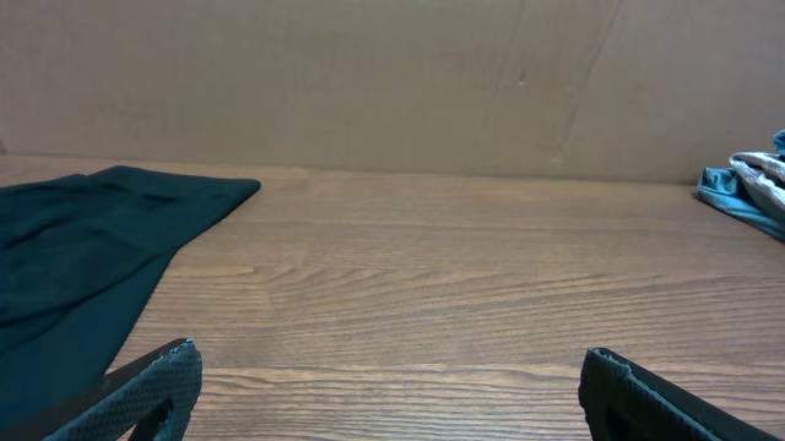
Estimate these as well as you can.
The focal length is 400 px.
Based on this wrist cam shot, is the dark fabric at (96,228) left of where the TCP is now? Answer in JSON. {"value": true}
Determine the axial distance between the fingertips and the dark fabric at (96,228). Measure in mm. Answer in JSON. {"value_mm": 282}
